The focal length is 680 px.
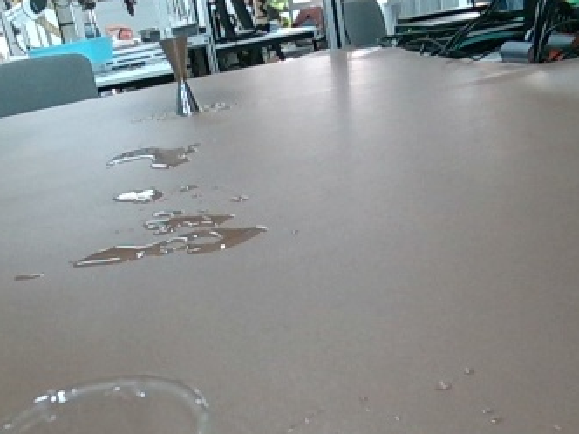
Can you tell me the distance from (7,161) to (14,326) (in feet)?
2.183

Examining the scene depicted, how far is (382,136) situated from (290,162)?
105 mm

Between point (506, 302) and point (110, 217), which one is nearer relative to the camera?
point (506, 302)

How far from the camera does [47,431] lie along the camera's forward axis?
0.140 meters

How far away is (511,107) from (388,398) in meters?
0.550

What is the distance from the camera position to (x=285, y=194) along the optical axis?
52.2 cm

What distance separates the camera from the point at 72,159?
856mm

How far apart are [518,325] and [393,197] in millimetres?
206

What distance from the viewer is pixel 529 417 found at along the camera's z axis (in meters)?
0.211

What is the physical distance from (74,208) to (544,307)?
432mm

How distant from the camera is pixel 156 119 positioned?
1.110 m

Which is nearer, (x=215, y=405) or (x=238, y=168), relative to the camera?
(x=215, y=405)

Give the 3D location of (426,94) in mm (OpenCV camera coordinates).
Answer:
(172, -152, 877)

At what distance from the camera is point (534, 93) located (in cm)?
77.2

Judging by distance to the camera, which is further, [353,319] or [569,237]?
[569,237]

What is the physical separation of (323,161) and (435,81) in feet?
1.451

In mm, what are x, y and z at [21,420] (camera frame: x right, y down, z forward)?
(-57, 43, 137)

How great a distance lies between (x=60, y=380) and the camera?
0.928 ft

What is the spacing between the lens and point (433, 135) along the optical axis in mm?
647

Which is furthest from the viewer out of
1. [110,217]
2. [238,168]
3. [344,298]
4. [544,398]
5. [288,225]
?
[238,168]

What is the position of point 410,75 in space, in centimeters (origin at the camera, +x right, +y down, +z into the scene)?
(19.1, -22.1, 110.5)

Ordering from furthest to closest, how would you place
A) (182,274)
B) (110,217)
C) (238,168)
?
1. (238,168)
2. (110,217)
3. (182,274)

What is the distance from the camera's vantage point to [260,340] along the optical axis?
0.291m
